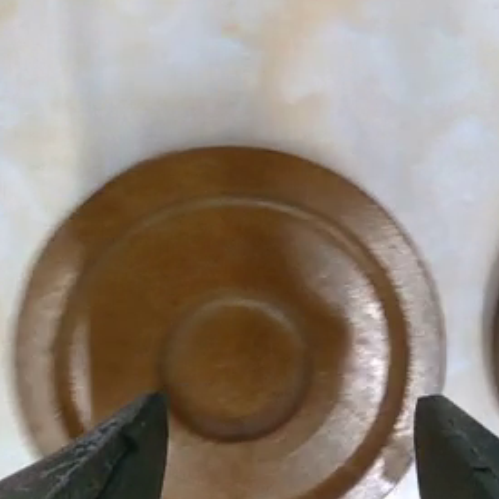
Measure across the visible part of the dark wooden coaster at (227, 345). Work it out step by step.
Actual size: about 11.0 cm
Opposite edges: (77, 211), (393, 487)
Size in the image = sqrt((393 - 77)^2 + (487 - 211)^2) = 420 px
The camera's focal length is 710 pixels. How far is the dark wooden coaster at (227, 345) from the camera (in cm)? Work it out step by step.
Depth = focal length * actual size / size in the image = 710 * 11.0 / 420 = 18.6 cm
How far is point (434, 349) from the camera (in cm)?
19.5
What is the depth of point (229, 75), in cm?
17.7
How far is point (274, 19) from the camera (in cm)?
17.6
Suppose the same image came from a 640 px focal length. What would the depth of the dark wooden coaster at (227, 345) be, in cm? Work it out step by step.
Depth = focal length * actual size / size in the image = 640 * 11.0 / 420 = 16.8 cm
